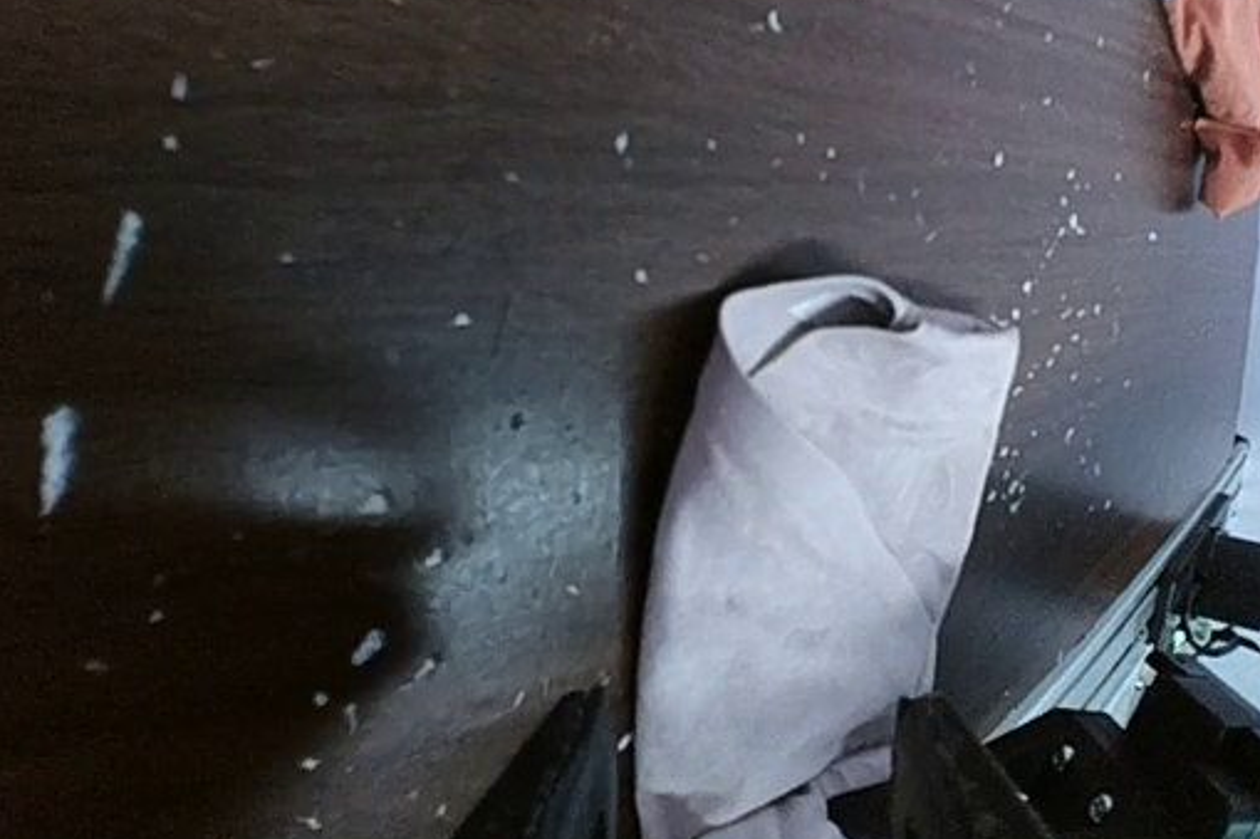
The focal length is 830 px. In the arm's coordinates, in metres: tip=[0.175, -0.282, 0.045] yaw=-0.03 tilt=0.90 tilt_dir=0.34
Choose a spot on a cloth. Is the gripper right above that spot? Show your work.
Cloth: pixel (845, 508)
Where the gripper would land: (563, 622)
Offset right in the image ≈ 0.051 m
Offset up in the image ≈ 0.008 m
Image right, in the arm's axes = (cos(yaw), sin(yaw)) = (cos(-0.03), sin(-0.03)) = (1.000, -0.030)
Image up, in the arm's axes = (-sin(yaw), cos(yaw)) = (0.030, 1.000)
Move = offset right · image right + offset up · image up = 0.051 · (1.000, -0.030) + 0.008 · (0.030, 1.000) = (0.051, 0.006) m
New position = tip + move = (0.175, -0.282) + (0.051, 0.006) = (0.226, -0.276) m
Length of the move = √(0.051² + 0.006²) = 0.051 m
Lined up (within 0.02 m)? 0.051 ≥ 0.02, so no
